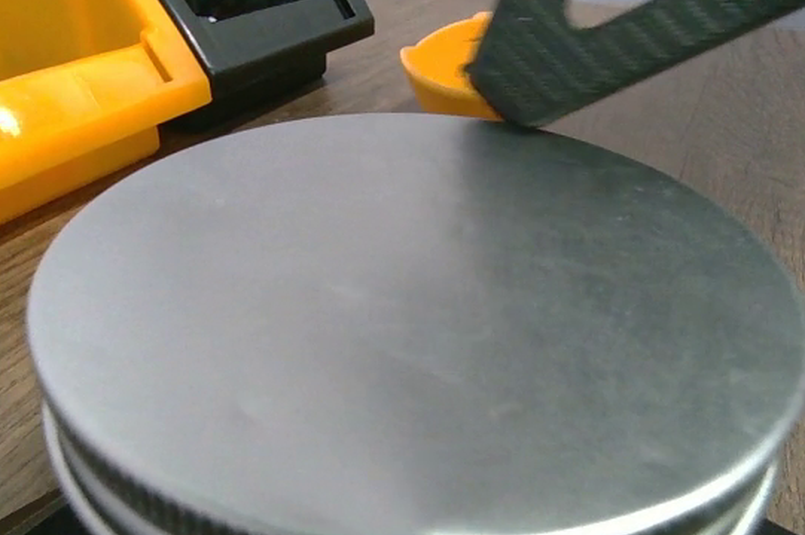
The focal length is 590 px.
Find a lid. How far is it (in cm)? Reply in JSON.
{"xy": [348, 342], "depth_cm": 5.6}
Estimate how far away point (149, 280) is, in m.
0.063
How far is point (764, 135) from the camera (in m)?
0.266
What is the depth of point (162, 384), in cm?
5.2
